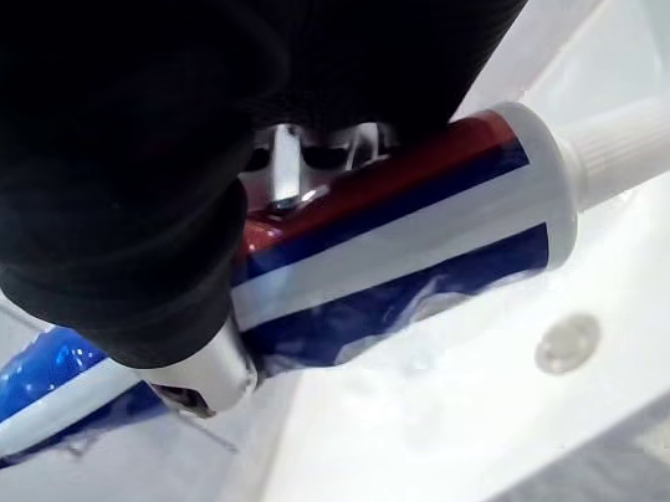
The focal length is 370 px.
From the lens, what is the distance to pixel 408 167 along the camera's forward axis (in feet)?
0.280

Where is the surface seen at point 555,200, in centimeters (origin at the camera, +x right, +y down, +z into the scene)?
(4.5, -1.0, 8.2)

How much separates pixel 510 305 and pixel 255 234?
349 mm

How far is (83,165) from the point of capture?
45 mm

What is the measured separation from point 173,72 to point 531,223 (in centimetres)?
7.5

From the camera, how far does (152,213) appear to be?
5.0cm

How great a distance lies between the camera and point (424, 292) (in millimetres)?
94

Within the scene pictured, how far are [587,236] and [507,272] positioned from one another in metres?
0.291

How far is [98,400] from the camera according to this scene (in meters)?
0.094

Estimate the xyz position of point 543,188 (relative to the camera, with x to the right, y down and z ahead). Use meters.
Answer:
(0.042, -0.012, 0.080)

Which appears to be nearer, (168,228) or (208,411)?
(168,228)

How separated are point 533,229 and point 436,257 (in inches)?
0.84

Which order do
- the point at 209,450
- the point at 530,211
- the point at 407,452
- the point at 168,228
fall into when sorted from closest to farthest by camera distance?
the point at 168,228 → the point at 530,211 → the point at 407,452 → the point at 209,450

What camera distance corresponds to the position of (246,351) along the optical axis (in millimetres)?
95

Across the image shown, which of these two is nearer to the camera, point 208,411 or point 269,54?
point 269,54

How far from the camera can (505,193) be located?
8.1 centimetres

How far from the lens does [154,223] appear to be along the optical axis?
0.169 ft

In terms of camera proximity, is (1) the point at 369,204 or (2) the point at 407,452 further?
(2) the point at 407,452

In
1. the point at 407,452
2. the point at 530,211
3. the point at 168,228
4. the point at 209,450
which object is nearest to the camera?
the point at 168,228

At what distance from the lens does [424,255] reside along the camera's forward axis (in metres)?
0.089

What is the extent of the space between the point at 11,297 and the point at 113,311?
0.055 ft

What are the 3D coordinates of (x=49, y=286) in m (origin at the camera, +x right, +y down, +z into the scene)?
(-0.045, 0.006, 0.057)
